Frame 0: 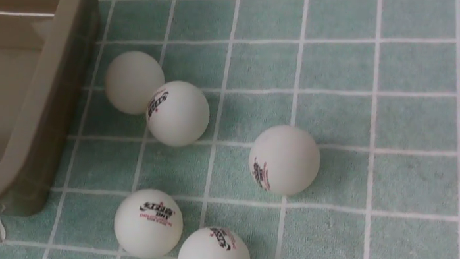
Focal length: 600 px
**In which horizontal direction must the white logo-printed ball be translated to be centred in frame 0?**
Right

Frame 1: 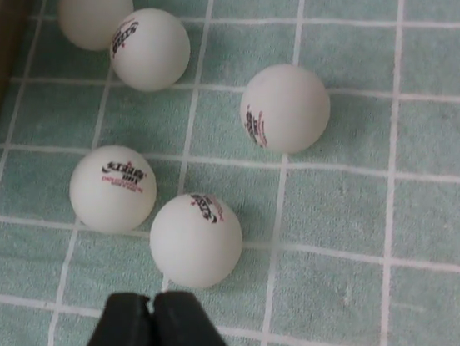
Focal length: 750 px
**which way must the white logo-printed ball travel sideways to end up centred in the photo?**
Right

